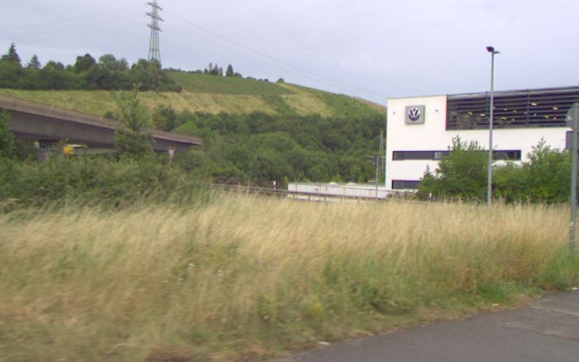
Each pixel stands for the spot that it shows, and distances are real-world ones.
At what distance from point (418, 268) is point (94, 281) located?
3.72 meters

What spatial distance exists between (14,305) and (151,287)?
1299mm

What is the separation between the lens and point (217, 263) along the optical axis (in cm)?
726

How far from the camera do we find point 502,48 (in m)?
38.9

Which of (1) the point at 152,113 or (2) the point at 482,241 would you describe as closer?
(2) the point at 482,241

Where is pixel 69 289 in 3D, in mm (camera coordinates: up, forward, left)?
(-1053, 7053, 2209)

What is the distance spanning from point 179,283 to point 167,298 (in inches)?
12.2

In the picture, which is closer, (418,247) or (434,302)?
(434,302)

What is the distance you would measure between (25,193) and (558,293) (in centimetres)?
1052

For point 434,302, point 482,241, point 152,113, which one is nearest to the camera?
point 434,302

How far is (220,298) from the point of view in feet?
22.3

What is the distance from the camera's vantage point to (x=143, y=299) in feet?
21.7

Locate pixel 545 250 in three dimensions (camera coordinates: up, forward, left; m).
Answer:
(-1.00, 11.30, -3.71)

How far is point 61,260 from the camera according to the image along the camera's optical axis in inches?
314

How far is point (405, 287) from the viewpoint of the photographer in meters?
7.88

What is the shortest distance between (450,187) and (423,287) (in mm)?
43792

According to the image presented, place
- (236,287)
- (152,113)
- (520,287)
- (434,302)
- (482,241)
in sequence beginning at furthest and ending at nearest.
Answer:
(152,113)
(482,241)
(520,287)
(434,302)
(236,287)

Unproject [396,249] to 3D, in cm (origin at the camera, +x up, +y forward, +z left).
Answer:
(-87, 980, -137)

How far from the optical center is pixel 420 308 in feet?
25.1

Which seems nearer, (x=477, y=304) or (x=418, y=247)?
(x=477, y=304)

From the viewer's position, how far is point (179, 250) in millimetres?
9196

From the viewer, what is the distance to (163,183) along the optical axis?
18.9 metres

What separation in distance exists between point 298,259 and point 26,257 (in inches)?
138
